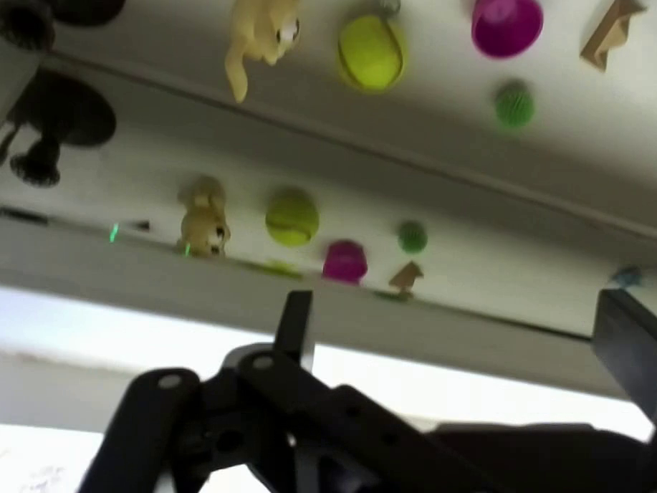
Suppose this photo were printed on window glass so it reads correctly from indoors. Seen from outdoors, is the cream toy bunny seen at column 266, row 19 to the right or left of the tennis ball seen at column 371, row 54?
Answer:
Right
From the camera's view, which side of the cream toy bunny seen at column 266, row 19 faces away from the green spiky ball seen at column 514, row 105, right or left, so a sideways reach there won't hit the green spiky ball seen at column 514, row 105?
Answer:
Left
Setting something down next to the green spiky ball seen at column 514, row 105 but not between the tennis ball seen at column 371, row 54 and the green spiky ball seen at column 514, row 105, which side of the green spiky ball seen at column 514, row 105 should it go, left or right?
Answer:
Right
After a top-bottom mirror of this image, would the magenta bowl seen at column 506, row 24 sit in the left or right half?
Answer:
Right
